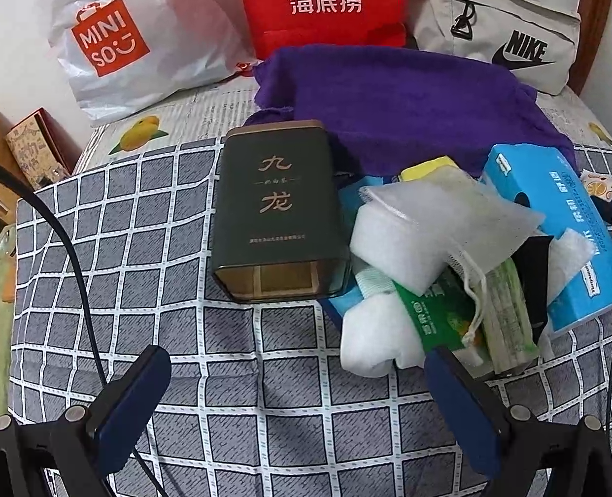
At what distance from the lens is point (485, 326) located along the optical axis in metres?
0.138

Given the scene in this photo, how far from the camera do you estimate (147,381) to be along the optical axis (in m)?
0.081

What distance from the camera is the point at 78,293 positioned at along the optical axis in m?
0.223

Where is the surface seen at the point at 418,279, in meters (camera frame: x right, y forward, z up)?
(0.057, 0.145, -0.015)

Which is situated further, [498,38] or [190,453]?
[498,38]

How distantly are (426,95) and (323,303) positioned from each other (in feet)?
0.944

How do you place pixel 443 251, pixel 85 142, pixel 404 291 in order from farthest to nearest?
1. pixel 85 142
2. pixel 404 291
3. pixel 443 251

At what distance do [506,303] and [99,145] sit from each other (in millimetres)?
483

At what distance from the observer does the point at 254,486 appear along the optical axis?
0.467 ft

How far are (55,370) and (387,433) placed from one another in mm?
275

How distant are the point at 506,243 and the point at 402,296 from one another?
0.064m

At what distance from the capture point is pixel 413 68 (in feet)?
1.125

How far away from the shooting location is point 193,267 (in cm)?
21.9

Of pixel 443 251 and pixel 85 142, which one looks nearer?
pixel 443 251

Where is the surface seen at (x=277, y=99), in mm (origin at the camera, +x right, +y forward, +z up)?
(-29, 289, 156)

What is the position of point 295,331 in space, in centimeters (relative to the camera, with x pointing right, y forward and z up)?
(-0.7, 19.8, -5.6)

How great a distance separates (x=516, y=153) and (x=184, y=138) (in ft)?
1.115

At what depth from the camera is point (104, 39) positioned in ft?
0.765

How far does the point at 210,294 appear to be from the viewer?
20.8cm

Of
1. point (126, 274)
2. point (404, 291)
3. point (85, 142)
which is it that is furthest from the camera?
point (85, 142)

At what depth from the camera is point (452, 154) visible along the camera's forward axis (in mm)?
238

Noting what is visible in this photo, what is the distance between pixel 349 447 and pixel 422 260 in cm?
12.4

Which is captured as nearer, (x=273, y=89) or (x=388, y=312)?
(x=388, y=312)
